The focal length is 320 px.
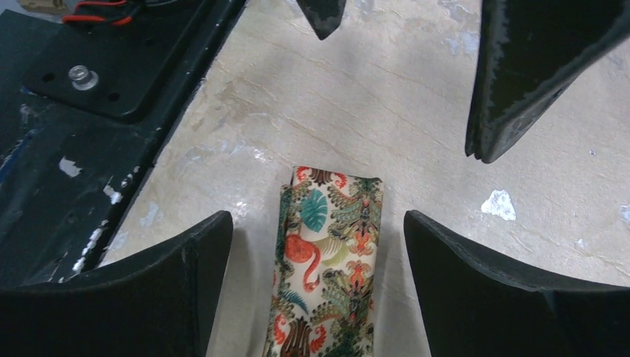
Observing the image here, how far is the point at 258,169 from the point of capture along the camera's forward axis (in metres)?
0.17

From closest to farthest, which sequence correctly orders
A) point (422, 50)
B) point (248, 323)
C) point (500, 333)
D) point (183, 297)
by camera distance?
1. point (500, 333)
2. point (183, 297)
3. point (248, 323)
4. point (422, 50)

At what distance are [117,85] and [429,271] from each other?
7.32 inches

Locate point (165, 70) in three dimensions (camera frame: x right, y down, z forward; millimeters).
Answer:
(-90, -66, 185)

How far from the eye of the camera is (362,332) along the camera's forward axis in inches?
4.88

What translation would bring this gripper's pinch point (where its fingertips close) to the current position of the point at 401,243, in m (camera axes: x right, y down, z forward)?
(0.041, 0.014, 0.008)

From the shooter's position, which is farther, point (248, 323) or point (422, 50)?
point (422, 50)

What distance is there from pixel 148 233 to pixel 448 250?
0.14 m

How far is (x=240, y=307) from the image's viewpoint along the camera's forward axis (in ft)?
0.48

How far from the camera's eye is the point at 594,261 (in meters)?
0.15

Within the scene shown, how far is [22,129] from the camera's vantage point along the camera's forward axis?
174mm

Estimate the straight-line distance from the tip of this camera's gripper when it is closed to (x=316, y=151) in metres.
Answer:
0.04

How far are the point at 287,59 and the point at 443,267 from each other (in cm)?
15.4

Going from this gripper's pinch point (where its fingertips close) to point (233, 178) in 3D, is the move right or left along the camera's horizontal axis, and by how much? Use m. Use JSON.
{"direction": "left", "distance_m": 0.044}

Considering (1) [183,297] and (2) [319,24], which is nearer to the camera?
(1) [183,297]

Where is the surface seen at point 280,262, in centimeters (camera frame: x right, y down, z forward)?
(-1.7, 3.2, 13.3)

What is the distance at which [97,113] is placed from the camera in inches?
6.89

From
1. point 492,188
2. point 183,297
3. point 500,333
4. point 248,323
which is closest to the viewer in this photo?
point 500,333

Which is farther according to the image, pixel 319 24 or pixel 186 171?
pixel 186 171

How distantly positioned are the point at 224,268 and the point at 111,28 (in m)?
0.17

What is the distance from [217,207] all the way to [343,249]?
0.235 feet

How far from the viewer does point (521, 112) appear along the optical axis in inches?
2.75

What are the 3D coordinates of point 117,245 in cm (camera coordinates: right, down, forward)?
(-9.9, 3.0, 15.6)

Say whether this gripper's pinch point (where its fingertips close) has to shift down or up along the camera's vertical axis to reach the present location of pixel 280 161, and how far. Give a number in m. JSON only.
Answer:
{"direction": "up", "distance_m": 0.027}

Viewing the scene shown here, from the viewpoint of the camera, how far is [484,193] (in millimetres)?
168

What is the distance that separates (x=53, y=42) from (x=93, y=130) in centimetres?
6.6

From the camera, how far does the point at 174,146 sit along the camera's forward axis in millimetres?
176
